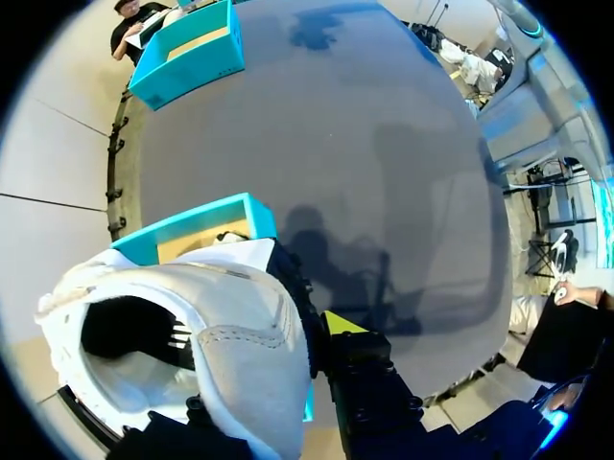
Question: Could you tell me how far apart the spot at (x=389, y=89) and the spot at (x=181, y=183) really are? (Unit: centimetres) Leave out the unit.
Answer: 55.2

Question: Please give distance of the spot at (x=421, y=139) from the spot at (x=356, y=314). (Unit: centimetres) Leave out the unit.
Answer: 41.8

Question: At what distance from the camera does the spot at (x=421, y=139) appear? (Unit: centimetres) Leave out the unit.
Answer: 37.9

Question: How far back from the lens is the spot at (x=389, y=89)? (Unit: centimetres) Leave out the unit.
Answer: 38.4

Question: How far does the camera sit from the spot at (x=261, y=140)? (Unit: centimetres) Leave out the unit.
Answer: 38.6

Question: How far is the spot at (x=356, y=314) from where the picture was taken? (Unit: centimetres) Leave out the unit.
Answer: 37.4

